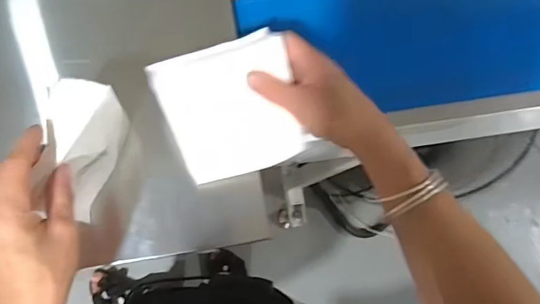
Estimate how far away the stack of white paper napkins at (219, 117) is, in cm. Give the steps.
Edge pixels: (164, 117), (292, 76)
Real size ≈ 12.5 cm
Size in the image = √((292 - 164)² + (117 - 76)²) = 134 px
Focal length ≈ 450 px
Distance from the camera = focal length · real size / size in the image = 450 · 12.5 / 134 = 42.0 cm
